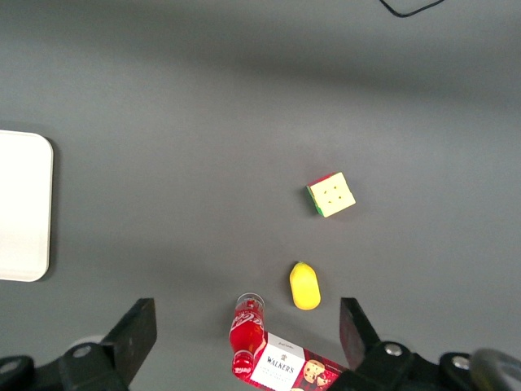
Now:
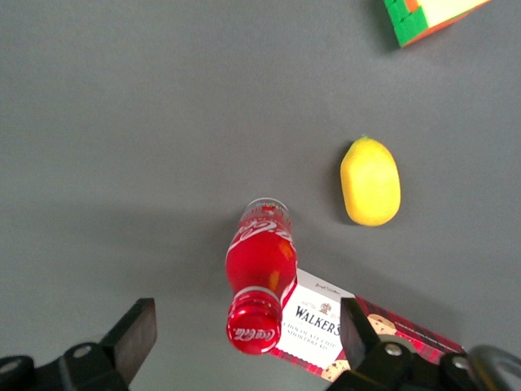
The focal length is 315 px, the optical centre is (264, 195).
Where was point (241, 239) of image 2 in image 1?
[236, 325]
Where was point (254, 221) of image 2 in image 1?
[242, 313]
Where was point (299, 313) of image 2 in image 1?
[269, 360]
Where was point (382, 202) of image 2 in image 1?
[309, 298]
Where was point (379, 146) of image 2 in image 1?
[308, 268]
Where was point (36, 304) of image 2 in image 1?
hidden
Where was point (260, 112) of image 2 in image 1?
[246, 247]
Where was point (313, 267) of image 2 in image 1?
[278, 332]
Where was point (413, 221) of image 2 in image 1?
[333, 304]
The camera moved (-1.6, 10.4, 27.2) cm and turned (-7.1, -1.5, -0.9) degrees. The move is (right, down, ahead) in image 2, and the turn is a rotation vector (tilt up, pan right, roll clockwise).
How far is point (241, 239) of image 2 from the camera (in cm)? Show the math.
Same point in image 1: (236, 325)
Lens distortion: small
Corrected for the turn = (236, 325) rotated by (7.1, 1.5, 0.9) degrees = (244, 281)
Shift in y = 281 - 239 = 42 px
Pixels from centre = 281 - 195 = 86 px
Depth = (focal length · move down - pixels from centre · move ahead) / shift = (315 · 10.4 - 86 · 27.2) / 42 = (3276 - 2339.2) / 42 = 936.8 / 42 = 22.3 cm
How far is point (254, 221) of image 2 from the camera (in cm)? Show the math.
Same point in image 1: (242, 313)
Lens distortion: small
Corrected for the turn = (242, 313) rotated by (7.1, 1.5, 0.9) degrees = (249, 270)
Shift in y = 270 - 221 = 49 px
Pixels from centre = 270 - 195 = 75 px
Depth = (focal length · move down - pixels from centre · move ahead) / shift = (315 · 10.4 - 75 · 27.2) / 49 = (3276 - 2040) / 49 = 1236 / 49 = 25.2 cm
